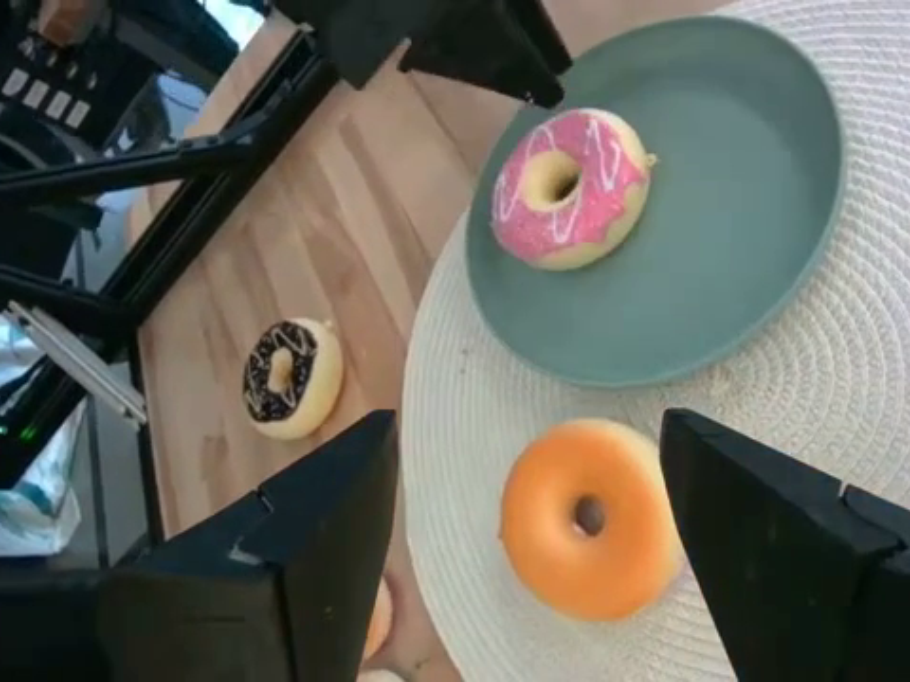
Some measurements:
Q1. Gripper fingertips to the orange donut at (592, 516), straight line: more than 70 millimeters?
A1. yes

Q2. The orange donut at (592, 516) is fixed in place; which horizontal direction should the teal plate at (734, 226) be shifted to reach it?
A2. left

